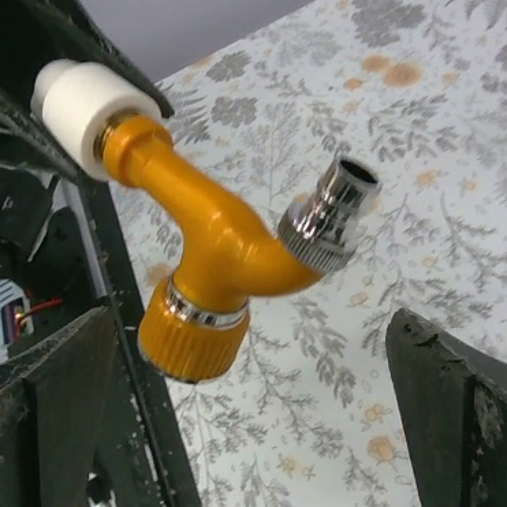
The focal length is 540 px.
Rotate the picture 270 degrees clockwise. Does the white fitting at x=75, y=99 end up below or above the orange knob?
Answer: below
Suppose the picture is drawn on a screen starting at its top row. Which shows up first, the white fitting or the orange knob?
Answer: the white fitting
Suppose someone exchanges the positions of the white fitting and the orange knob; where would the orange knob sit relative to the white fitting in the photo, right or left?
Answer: left
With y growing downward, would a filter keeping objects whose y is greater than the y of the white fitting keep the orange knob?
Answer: yes
